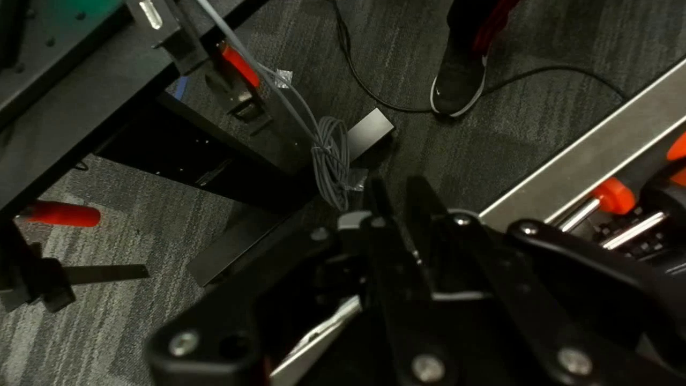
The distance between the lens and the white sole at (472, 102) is 38 inches.
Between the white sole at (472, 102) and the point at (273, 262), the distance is 37 inches.
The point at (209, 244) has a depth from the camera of 41 inches.
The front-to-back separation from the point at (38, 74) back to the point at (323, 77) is 33 inches.
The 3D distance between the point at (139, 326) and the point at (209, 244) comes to 14 inches.
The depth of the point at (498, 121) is 38 inches.
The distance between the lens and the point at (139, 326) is 45 inches.
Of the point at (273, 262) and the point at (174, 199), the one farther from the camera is the point at (174, 199).
